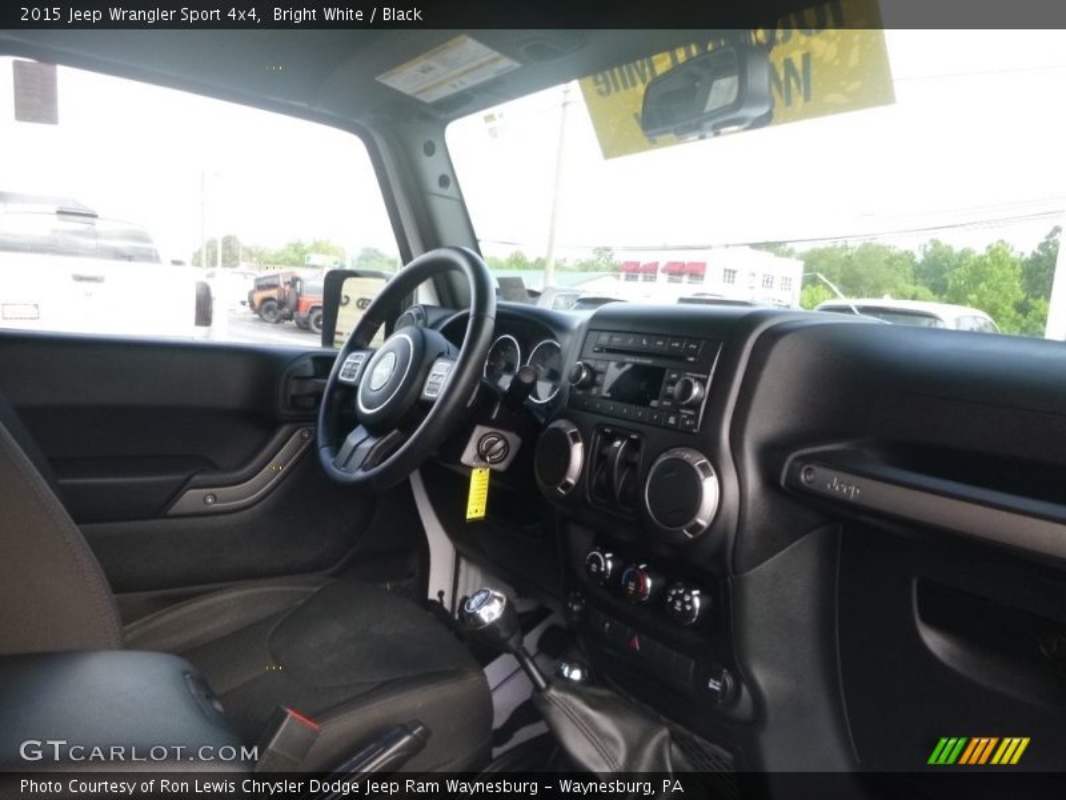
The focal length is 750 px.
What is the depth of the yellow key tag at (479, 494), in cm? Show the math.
Edges: (481, 467), (474, 521)
Real size ≈ 12.4 cm
Apparent size = √((481 - 474)² + (521 - 467)²) = 54 px
Depth = focal length × real size / apparent size = 750 × 12.4 / 54 = 172.2 cm
